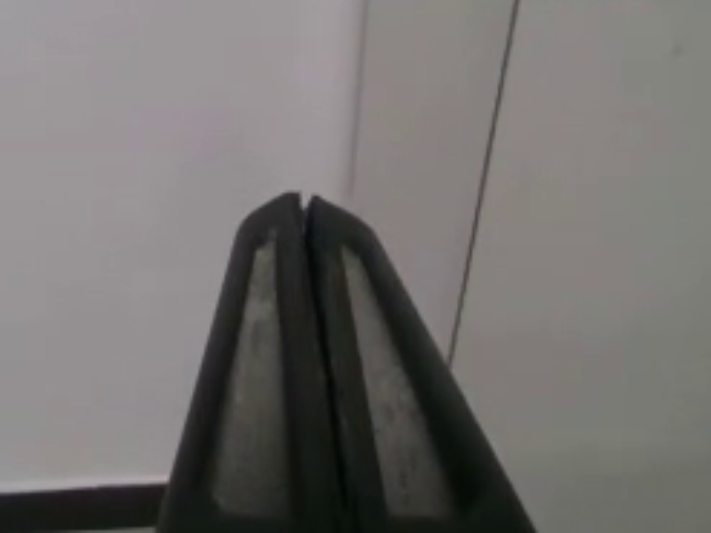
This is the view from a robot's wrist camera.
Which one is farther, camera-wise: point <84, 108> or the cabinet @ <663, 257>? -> point <84, 108>
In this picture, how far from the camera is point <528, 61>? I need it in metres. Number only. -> 0.403
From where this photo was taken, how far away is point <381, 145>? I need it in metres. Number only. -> 0.624
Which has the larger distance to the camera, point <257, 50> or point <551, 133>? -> point <257, 50>
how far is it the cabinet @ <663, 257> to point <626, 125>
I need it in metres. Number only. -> 0.092
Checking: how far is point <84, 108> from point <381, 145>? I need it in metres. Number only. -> 0.218
